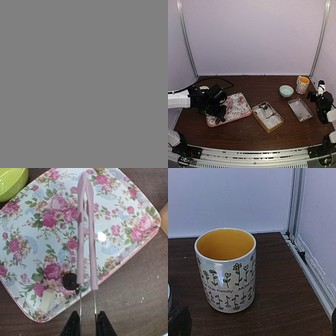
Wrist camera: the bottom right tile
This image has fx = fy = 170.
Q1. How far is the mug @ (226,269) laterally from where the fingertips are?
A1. 4.2 cm left

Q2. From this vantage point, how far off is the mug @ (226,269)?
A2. 20.2 cm

